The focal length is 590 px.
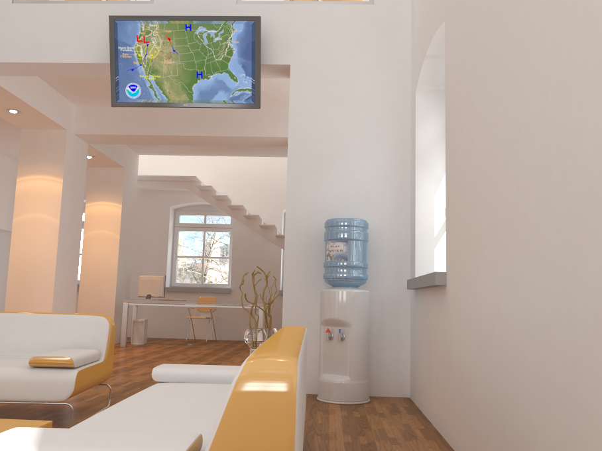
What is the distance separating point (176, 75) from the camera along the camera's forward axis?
17.7 feet

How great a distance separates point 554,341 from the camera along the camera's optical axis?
6.05ft

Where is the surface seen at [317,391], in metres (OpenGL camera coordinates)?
(0.15, -1.44, -5.10)

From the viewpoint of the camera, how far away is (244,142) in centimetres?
825

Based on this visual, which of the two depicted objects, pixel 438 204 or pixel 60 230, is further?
pixel 60 230

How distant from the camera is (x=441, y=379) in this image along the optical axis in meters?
3.67

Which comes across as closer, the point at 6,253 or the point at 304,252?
the point at 304,252

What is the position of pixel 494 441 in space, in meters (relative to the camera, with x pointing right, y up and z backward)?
(0.82, -0.91, -2.48)

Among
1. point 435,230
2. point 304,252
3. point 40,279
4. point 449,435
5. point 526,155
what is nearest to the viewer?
point 526,155

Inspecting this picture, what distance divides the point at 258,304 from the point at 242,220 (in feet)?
6.86

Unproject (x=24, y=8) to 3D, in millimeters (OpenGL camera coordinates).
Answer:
(-2680, 2111, -5702)

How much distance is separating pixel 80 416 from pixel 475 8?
3.44 meters

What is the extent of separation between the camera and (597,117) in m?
1.57

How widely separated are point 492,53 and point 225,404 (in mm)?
2003

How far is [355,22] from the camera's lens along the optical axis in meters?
5.52

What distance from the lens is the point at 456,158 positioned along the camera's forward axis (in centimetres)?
336

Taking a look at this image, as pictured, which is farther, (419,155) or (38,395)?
(419,155)

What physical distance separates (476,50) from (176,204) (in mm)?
9636

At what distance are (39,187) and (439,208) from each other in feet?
17.9

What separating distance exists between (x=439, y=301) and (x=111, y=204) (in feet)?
24.7

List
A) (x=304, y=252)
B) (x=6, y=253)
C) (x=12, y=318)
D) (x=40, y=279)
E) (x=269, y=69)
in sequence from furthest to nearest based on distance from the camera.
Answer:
(x=6, y=253), (x=40, y=279), (x=269, y=69), (x=304, y=252), (x=12, y=318)

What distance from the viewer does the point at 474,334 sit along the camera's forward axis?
286 centimetres

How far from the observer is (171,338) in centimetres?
1159
